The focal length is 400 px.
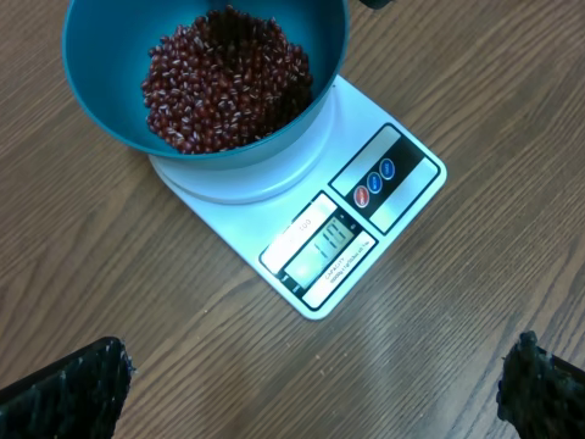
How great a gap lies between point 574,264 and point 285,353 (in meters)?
0.22

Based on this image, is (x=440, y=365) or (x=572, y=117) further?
(x=572, y=117)

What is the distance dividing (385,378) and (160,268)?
18.2 cm

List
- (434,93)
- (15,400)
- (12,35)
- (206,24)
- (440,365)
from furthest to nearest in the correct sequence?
(12,35) > (434,93) > (206,24) > (440,365) > (15,400)

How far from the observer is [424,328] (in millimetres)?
275

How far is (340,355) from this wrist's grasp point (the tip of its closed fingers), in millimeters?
193

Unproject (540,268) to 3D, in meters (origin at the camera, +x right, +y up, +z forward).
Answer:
(0.182, -0.036, 0.276)

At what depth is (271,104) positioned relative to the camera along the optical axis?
272 mm

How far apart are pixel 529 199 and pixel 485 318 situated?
9.9 cm

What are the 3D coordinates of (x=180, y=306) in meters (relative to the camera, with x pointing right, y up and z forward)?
(-0.081, -0.064, 0.296)

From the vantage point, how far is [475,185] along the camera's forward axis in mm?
296

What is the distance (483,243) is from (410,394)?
121 mm

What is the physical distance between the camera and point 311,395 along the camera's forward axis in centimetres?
27.2

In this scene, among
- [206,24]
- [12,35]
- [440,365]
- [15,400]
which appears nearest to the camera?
[15,400]

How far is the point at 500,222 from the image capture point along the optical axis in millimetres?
287

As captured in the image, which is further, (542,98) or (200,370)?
(542,98)

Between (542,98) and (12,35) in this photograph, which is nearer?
(542,98)

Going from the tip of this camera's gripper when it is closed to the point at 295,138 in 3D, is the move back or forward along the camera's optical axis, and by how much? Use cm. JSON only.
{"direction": "forward", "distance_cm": 15.2}

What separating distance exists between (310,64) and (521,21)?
0.654ft

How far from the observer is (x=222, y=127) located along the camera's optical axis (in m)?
0.27

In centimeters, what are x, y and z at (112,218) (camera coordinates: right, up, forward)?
(-13.9, 0.0, 31.8)

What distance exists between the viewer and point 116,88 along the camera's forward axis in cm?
26.9

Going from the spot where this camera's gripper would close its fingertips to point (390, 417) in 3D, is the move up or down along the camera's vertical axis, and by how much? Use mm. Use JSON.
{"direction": "down", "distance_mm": 101}

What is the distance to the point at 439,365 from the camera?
0.27 m

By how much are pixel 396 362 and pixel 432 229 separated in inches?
3.93

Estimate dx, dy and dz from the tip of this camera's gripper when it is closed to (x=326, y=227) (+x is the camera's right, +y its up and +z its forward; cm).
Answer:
(1.8, 2.8, 18.5)

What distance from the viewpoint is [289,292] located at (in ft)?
0.90
